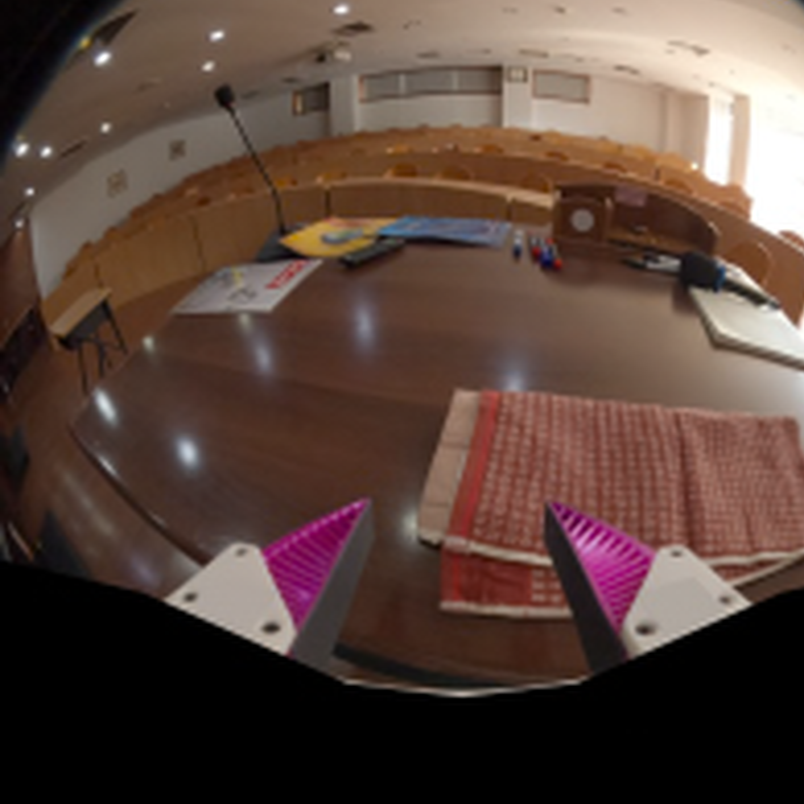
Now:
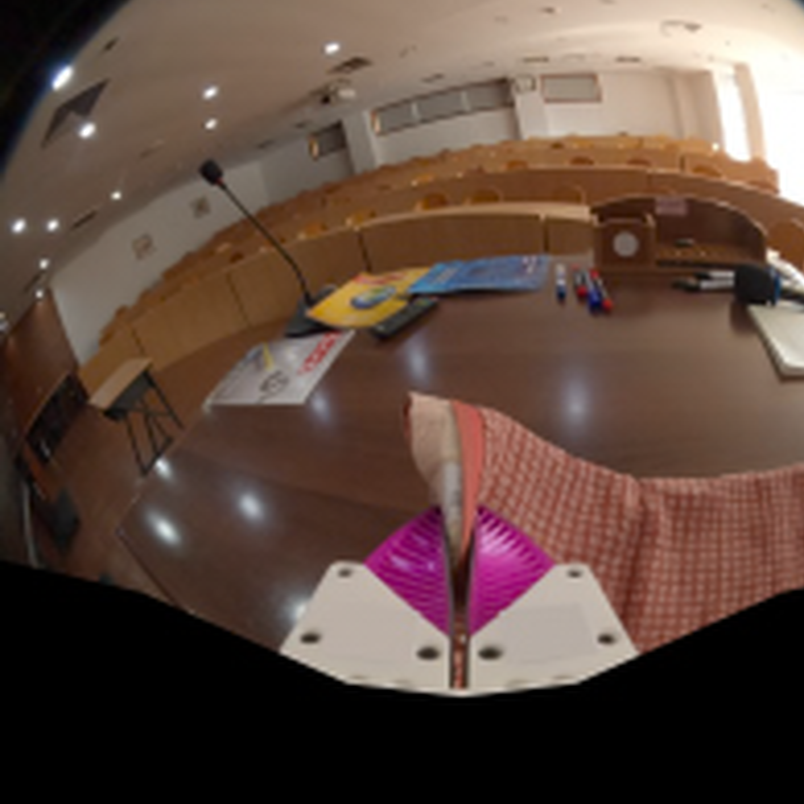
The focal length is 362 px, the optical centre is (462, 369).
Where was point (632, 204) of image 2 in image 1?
[594, 188]
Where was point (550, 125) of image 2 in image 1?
[533, 118]
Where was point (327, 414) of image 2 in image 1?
[291, 320]
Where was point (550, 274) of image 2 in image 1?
[509, 235]
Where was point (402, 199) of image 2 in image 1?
[373, 165]
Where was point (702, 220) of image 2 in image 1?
[660, 214]
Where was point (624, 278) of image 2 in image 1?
[577, 249]
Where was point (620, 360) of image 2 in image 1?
[563, 306]
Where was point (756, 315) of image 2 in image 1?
[697, 296]
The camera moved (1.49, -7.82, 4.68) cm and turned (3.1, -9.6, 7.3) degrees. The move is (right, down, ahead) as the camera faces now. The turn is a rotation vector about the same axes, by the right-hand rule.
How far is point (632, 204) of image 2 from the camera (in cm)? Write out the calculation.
Match in image 1: (594, 188)
Lens distortion: too large to triangulate
Depth by eye ≈ 64.8 cm
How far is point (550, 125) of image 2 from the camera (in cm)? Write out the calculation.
Match in image 1: (533, 118)
Lens distortion: too large to triangulate
Depth by eye ≈ 557.5 cm
